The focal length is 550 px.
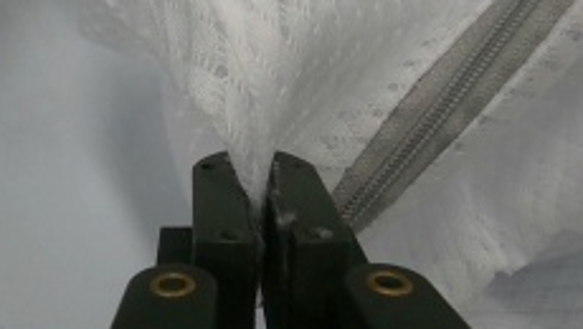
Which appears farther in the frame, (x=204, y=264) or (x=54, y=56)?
(x=54, y=56)

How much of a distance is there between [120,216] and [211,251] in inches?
4.05

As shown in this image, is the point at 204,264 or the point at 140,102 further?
the point at 140,102

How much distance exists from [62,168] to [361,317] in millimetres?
144

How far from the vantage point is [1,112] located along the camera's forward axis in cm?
19.5

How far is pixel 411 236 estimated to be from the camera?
15.3 cm

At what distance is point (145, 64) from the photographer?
20.2 cm

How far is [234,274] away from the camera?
0.08 meters

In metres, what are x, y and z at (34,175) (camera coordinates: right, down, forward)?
(-0.088, 0.004, 0.179)

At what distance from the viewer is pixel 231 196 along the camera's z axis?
0.09 meters

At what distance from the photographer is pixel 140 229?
166 mm

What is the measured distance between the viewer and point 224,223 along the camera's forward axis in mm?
81

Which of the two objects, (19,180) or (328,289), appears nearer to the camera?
(328,289)

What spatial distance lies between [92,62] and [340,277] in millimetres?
162

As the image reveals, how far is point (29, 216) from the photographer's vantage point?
0.561 feet

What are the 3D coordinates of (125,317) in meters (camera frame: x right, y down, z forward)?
(-0.020, 0.018, 0.063)

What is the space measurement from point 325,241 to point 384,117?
0.242 feet

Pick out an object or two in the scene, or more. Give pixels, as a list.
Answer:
- grey zipper [495, 49]
